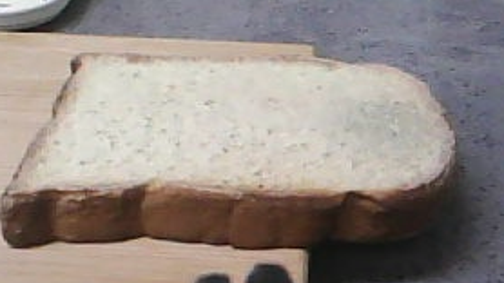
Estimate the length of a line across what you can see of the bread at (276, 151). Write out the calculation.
Physical size ~ 13.6 cm
Edge pixels: (28, 150), (454, 153)
Size in pixels = sqrt((454 - 28)**2 + (153 - 150)**2) = 426 px
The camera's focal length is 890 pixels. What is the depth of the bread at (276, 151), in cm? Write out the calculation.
Distance from the camera = focal length * physical size / size in pixels = 890 * 13.6 / 426 = 28.4 cm
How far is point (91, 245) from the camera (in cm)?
26.8
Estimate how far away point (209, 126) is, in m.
0.301
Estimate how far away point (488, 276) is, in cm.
27.9
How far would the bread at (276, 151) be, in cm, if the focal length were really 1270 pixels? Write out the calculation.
Distance from the camera = focal length * physical size / size in pixels = 1270 * 13.6 / 426 = 40.5 cm
